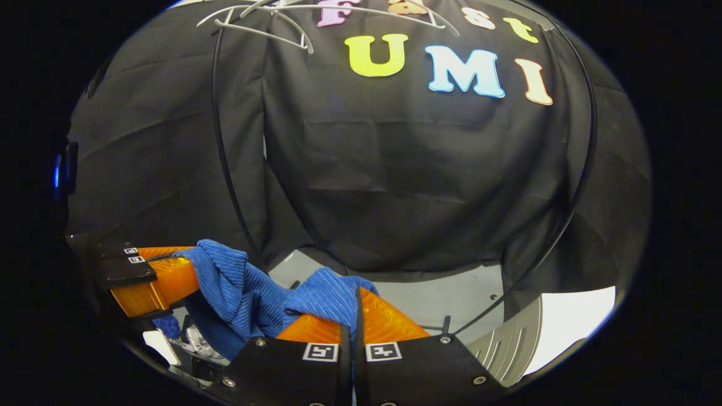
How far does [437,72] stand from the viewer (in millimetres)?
646

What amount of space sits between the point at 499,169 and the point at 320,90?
0.937 metres

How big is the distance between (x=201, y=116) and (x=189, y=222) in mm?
552

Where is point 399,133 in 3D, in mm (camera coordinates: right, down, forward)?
(172, -339, 814)

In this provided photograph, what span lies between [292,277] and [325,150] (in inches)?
34.04

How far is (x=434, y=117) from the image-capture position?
0.742 m

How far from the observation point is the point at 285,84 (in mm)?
785

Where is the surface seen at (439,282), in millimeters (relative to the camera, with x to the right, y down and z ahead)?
(475, 539, 1057)

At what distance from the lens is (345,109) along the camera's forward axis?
81.8cm

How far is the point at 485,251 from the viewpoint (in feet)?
3.397

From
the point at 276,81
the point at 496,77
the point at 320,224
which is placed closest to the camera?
the point at 496,77

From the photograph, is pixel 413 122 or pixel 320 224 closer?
pixel 413 122

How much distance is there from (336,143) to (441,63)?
66.5 cm

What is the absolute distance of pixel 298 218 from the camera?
1197 mm

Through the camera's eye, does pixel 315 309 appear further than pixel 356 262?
No

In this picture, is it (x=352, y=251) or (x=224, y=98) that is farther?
(x=352, y=251)

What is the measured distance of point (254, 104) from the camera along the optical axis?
80.7cm

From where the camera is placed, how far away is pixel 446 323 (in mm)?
806

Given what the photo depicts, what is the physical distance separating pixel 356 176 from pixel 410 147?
0.966ft

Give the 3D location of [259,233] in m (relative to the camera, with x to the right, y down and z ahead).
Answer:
(-0.567, 0.199, 1.009)

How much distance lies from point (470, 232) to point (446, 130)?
1.984ft

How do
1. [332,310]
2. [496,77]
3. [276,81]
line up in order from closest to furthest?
1. [332,310]
2. [496,77]
3. [276,81]

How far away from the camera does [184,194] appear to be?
631mm
